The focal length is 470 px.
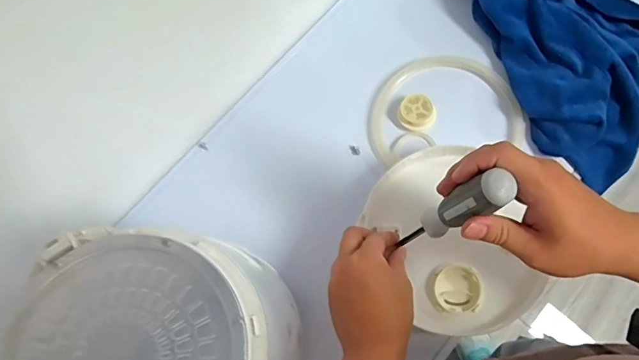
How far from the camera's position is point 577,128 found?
520 millimetres

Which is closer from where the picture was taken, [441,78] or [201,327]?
[201,327]

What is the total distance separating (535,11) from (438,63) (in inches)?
5.30

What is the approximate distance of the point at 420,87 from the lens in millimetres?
599

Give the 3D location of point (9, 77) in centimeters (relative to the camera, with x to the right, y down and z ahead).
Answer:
(-30.9, -10.5, 55.1)

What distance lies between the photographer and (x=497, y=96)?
22.81 inches

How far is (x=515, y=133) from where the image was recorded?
1.842 feet

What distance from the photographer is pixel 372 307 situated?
16.34 inches

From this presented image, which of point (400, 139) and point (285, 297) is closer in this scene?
point (285, 297)

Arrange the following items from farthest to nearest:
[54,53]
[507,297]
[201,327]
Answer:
1. [54,53]
2. [507,297]
3. [201,327]

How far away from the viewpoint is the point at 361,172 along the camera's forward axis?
59.2 centimetres

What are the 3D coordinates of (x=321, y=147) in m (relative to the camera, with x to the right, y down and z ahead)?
(0.007, -0.041, 0.612)

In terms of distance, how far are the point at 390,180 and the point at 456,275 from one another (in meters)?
0.130

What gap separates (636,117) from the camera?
1.675ft

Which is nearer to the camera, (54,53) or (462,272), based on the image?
(462,272)

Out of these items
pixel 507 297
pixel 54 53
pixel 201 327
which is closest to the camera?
pixel 201 327

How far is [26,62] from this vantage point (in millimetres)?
558

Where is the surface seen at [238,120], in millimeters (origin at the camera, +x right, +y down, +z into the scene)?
(-99, -77, 645)

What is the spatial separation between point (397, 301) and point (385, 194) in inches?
5.47

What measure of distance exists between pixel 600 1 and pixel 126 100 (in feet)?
2.050

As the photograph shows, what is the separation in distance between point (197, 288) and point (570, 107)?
0.442m

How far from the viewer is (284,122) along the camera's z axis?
0.628 m

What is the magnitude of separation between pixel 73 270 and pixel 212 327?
0.383 feet
